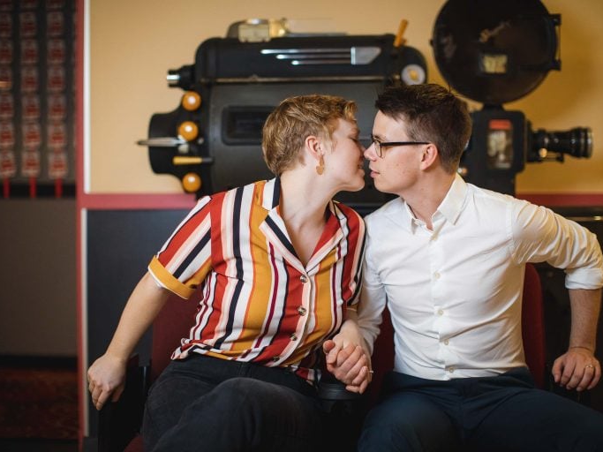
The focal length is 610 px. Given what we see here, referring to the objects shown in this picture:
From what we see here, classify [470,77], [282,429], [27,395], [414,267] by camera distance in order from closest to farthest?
[282,429] < [414,267] < [470,77] < [27,395]

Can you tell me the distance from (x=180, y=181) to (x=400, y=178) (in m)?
1.26

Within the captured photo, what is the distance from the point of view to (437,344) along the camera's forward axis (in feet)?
5.10

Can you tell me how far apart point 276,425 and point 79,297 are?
180 centimetres

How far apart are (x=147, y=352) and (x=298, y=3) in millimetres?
1645

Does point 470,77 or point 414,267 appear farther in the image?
point 470,77

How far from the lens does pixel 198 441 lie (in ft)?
3.83

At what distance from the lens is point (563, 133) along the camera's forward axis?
2310mm

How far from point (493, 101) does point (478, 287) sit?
3.32 ft

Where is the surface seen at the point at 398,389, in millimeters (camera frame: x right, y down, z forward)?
(253, 426, 1598)

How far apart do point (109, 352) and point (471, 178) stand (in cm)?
142

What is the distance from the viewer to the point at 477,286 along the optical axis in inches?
60.2

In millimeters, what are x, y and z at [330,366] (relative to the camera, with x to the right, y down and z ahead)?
(66, 321, 1399)

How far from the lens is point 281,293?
1481 millimetres

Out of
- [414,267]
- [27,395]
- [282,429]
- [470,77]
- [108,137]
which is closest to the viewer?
[282,429]

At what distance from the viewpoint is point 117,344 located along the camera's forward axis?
4.88 feet

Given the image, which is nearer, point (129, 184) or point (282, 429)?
point (282, 429)

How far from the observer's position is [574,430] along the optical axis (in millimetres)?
1321

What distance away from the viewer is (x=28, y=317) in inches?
162

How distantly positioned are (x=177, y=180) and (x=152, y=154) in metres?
0.39

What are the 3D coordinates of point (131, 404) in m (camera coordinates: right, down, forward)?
(-0.43, 0.45, 1.56)

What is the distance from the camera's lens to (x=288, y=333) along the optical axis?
1.50 meters

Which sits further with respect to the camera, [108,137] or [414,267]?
[108,137]
